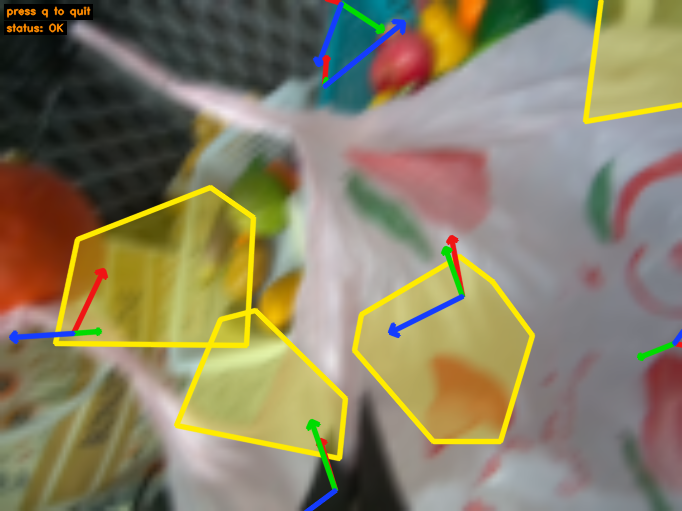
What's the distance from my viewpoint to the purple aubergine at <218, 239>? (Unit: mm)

Somewhere near 469 millimetres.

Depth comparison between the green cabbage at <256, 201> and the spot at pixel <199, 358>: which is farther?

The green cabbage at <256, 201> is further away.

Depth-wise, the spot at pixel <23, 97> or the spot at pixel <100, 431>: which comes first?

the spot at pixel <100, 431>

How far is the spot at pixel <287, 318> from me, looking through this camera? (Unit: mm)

Looks like 352 millimetres.

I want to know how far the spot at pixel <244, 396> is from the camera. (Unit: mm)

Around 451 millimetres.

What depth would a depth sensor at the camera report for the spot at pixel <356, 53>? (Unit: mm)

395 millimetres from the camera.

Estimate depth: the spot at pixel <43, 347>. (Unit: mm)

Around 375 millimetres.

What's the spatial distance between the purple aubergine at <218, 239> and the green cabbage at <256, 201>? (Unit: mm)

The distance is about 102 millimetres.

